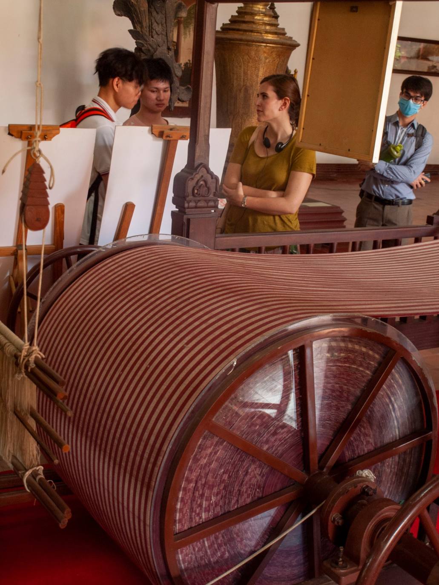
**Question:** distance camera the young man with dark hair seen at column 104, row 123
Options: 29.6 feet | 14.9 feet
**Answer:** 14.9 feet

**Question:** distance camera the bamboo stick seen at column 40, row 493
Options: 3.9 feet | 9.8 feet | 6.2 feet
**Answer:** 9.8 feet

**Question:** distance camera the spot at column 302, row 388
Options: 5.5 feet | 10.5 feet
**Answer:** 10.5 feet

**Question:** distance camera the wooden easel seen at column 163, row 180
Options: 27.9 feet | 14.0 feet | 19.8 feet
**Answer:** 14.0 feet

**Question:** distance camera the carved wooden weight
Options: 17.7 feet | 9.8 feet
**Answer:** 9.8 feet

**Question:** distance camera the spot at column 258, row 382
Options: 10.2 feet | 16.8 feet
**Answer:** 10.2 feet

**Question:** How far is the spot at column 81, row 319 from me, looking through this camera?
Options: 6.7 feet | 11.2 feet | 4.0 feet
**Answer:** 11.2 feet

